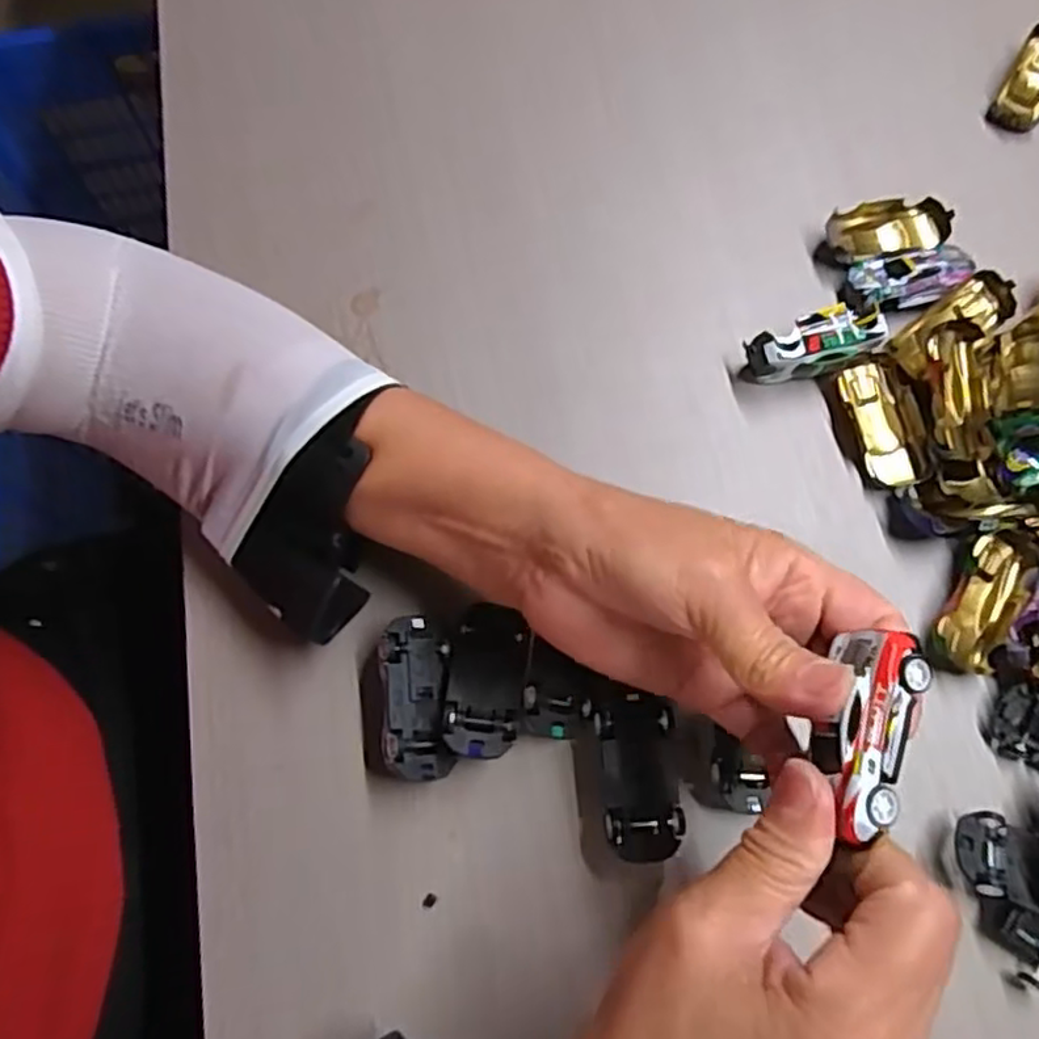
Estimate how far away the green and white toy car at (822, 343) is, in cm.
38.2
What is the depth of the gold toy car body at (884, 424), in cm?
38.0
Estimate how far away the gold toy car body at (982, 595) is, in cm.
35.1
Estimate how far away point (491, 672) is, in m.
0.319
